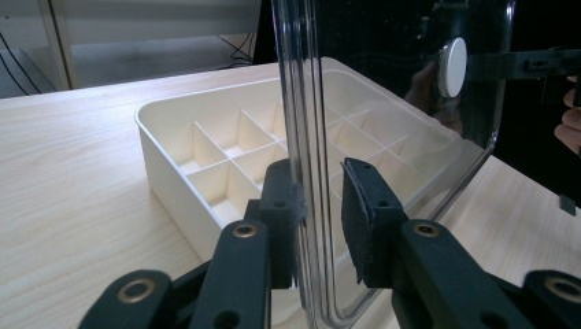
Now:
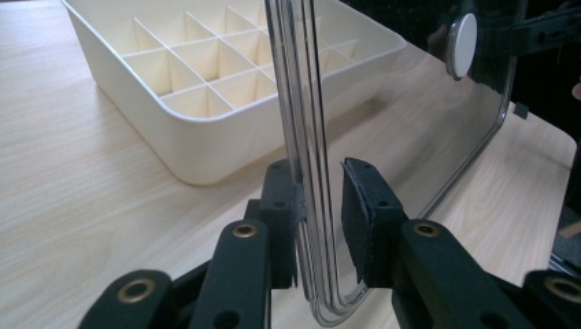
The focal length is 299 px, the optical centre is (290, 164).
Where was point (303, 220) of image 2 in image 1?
moved
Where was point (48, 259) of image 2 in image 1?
out of view
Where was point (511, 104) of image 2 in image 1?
[555, 195]
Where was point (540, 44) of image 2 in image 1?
moved
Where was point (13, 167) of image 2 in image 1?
[64, 307]
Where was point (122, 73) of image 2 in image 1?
[194, 206]
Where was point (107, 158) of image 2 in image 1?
hidden
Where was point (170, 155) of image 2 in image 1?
hidden
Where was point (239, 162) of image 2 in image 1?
hidden
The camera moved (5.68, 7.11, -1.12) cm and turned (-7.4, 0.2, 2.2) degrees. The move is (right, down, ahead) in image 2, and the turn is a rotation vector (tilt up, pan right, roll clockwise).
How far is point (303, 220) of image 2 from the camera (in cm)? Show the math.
Match in image 1: it moved, so can't triangulate
Depth ≈ 8.8 cm
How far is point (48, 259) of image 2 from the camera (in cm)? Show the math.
Match in image 1: out of view, so can't triangulate
Depth ≈ 18.2 cm
